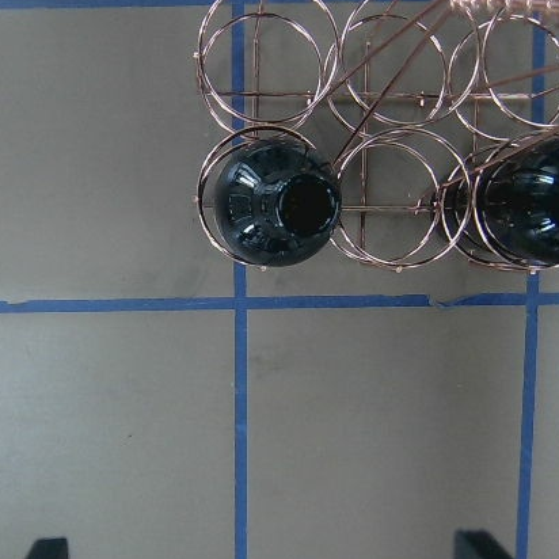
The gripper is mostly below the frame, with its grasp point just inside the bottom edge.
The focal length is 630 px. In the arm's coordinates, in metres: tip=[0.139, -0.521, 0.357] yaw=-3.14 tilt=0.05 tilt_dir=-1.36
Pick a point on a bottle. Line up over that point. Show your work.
Bottle: at (276, 190)
Where the gripper would land: (231, 369)
Error right in the image ~ 0.014 m
Error up in the image ~ 0.106 m
Image right, in the arm's axes = (cos(yaw), sin(yaw)) = (cos(-3.14), sin(-3.14)) = (-1.000, -0.002)
Image up, in the arm's axes = (-sin(yaw), cos(yaw)) = (0.002, -1.000)
Move = error right * image right + error up * image up = 0.014 * (-1.000, -0.002) + 0.106 * (0.002, -1.000) = (-0.014, -0.106) m
Target = tip + move = (0.139, -0.521) + (-0.014, -0.106) = (0.125, -0.627) m
Distance to move = sqrt((-0.014)**2 + (-0.106)**2) = 0.107 m
Lined up already (within 0.02 m)? 0.107 >= 0.02, so no
